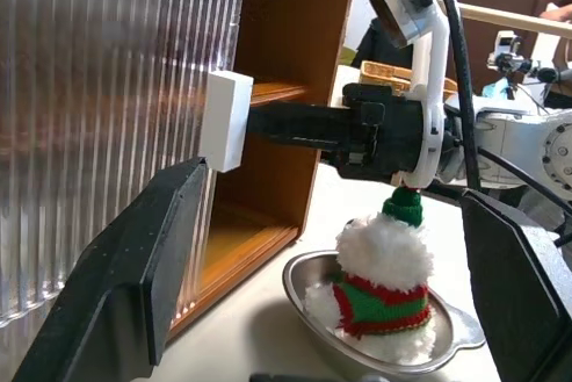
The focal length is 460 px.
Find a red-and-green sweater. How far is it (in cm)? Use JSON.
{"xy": [371, 308], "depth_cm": 33.5}
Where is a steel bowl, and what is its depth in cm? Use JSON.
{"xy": [460, 331], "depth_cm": 34.9}
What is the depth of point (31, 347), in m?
0.062
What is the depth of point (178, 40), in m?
0.222
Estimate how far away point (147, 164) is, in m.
0.229
